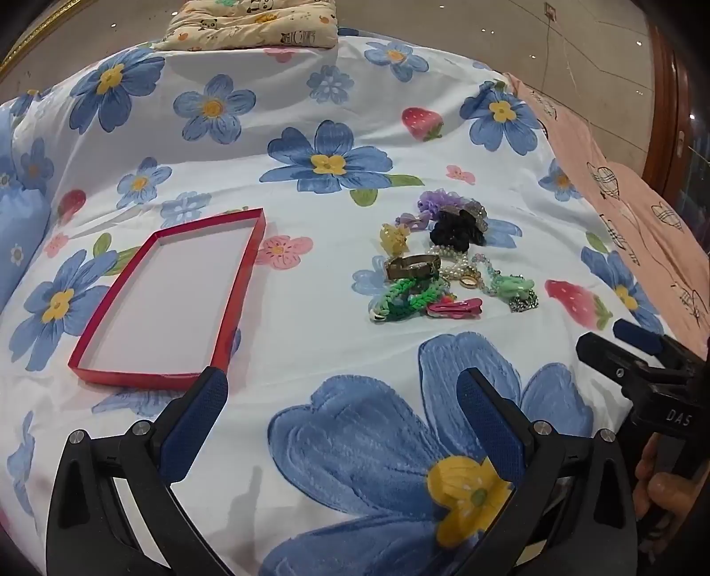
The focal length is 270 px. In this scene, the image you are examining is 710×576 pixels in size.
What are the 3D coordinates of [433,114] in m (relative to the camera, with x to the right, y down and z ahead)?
(0.235, -0.456, 0.571)

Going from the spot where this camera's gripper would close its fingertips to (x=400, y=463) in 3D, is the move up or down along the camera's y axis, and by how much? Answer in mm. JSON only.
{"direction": "down", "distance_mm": 74}

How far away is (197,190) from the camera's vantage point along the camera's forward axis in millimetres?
470

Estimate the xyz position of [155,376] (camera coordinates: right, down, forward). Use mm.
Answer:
(-152, 70, 178)

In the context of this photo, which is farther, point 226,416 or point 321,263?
point 321,263

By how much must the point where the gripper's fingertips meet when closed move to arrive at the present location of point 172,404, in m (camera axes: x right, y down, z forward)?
(-0.057, 0.004, -0.057)

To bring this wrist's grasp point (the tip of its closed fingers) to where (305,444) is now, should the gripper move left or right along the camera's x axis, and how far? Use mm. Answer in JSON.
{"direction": "left", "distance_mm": 23}

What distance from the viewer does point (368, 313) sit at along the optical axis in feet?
0.87

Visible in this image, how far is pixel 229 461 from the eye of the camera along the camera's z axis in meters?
0.14

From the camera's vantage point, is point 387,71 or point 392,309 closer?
point 392,309

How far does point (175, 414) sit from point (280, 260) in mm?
276

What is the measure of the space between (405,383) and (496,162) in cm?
65.0

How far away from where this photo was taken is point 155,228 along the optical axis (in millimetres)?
422

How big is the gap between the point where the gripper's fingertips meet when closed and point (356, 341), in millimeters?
109

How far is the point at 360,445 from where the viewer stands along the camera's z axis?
0.514 feet

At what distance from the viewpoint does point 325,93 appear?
516 mm

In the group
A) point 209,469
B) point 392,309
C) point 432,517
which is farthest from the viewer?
point 392,309

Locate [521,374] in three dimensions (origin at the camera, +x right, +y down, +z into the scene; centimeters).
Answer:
(15.2, 7.0, 18.8)

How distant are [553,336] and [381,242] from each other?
0.788 ft

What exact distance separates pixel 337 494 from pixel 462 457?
8.3 centimetres

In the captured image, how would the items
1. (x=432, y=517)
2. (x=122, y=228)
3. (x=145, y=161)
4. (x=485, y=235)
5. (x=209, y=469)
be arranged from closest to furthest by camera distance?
(x=432, y=517)
(x=209, y=469)
(x=485, y=235)
(x=122, y=228)
(x=145, y=161)

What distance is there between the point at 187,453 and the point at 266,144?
0.60m

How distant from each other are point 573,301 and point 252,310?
0.39 meters

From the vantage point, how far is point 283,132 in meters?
0.53

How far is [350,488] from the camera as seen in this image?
0.441 ft

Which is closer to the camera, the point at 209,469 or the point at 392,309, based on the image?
the point at 209,469

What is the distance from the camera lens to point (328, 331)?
0.25 m
